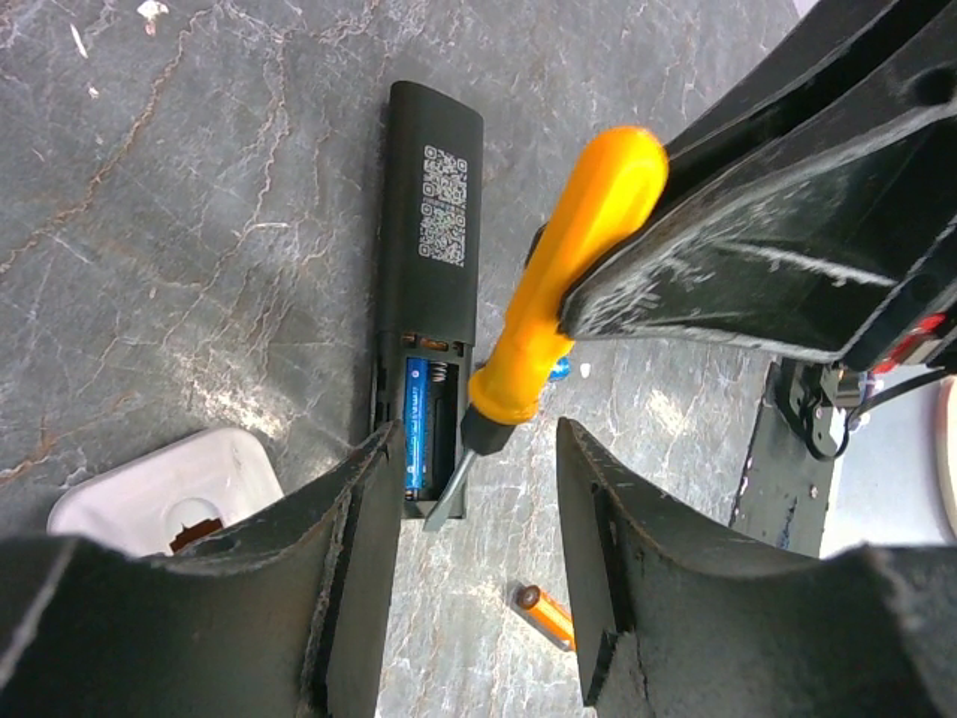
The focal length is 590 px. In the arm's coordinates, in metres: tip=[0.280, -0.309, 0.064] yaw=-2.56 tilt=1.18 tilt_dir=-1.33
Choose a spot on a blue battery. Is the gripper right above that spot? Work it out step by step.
Blue battery: at (416, 367)
Going straight down, the gripper lands at: (478, 437)
Error right in the picture: about 0.010 m, ignoring height (the point only appears left of the landing spot because of the viewpoint)
Error up in the picture: about 0.026 m
Picture right, in the arm's axes = (cos(yaw), sin(yaw)) = (cos(-2.56), sin(-2.56)) = (-0.836, -0.549)
Picture up, in the arm's axes = (-sin(yaw), cos(yaw)) = (0.549, -0.836)
Move = error right * picture right + error up * picture up = 0.010 * (-0.836, -0.549) + 0.026 * (0.549, -0.836) = (0.006, -0.027) m
Goal = tip + move = (0.280, -0.309) + (0.006, -0.027) = (0.286, -0.336) m
Length of the move = sqrt(0.006^2 + (-0.027)^2) = 0.028 m
Lined up (within 0.02 m)? 0.028 >= 0.02, so no
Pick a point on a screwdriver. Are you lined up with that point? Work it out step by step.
Screwdriver: at (616, 183)
Going straight down, the gripper lands at: (478, 437)
Error right in the picture: about -0.010 m, ignoring height (the point only appears right of the landing spot because of the viewpoint)
Error up in the picture: about 0.045 m
Picture right, in the arm's axes = (cos(yaw), sin(yaw)) = (cos(-2.56), sin(-2.56)) = (-0.836, -0.549)
Picture up, in the arm's axes = (-sin(yaw), cos(yaw)) = (0.549, -0.836)
Move = error right * picture right + error up * picture up = -0.010 * (-0.836, -0.549) + 0.045 * (0.549, -0.836) = (0.033, -0.032) m
Goal = tip + move = (0.280, -0.309) + (0.033, -0.032) = (0.313, -0.341) m
Length of the move = sqrt(0.033^2 + (-0.032)^2) = 0.046 m
Lined up (within 0.02 m)? 0.046 >= 0.02, so no
